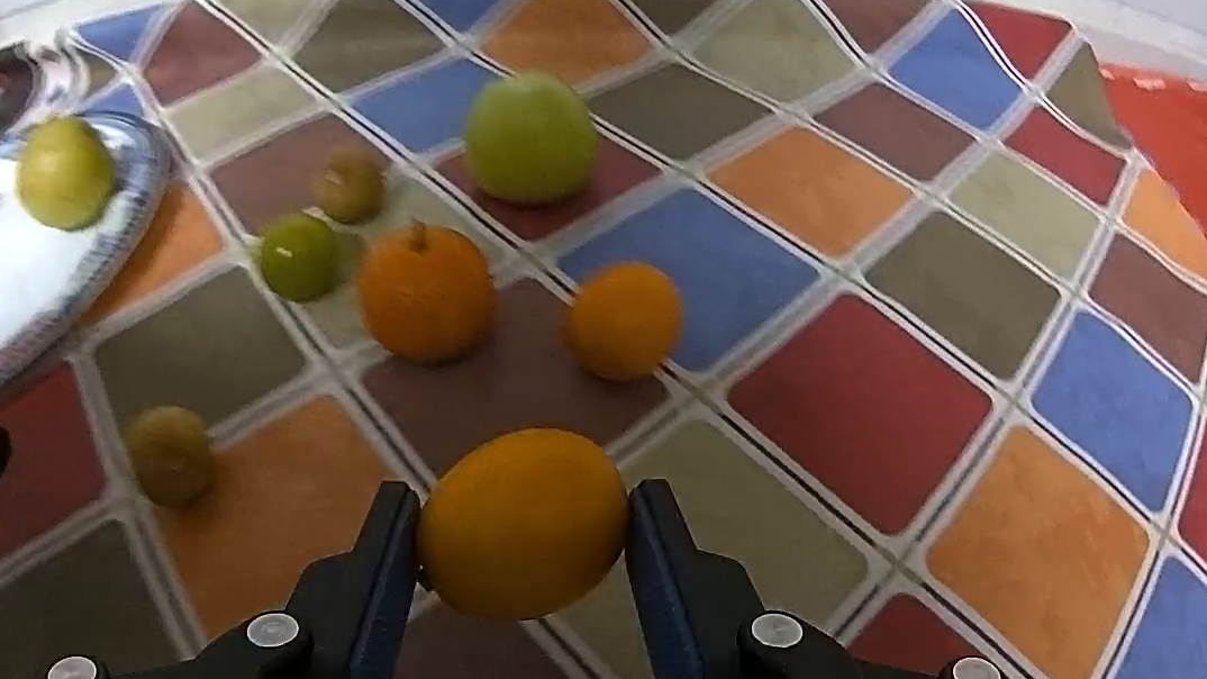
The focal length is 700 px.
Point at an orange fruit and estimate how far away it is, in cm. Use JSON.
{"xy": [522, 525], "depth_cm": 10.6}
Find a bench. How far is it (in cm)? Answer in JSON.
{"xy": [851, 395], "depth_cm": 19.6}
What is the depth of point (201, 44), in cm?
36.1
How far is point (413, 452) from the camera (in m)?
0.192
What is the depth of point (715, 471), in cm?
18.3
